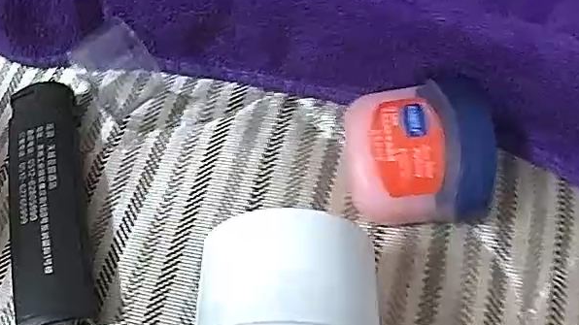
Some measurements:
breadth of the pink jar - 37 millimeters.
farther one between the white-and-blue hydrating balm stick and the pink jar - The pink jar.
